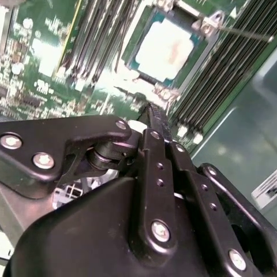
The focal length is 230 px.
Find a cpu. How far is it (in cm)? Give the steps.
Position in the image: (164, 47)
Opposite edges: (150, 75), (178, 26)
Span in pixels = √((178 − 150)² + (75 − 26)²) = 56 px
Actual span ≈ 5.0 cm
Distance = focal length × actual span / span in pixels = 230 × 5.0 / 56 = 20.5 cm
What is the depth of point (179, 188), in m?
0.104
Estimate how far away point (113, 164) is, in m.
0.116
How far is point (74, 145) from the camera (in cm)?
9.3
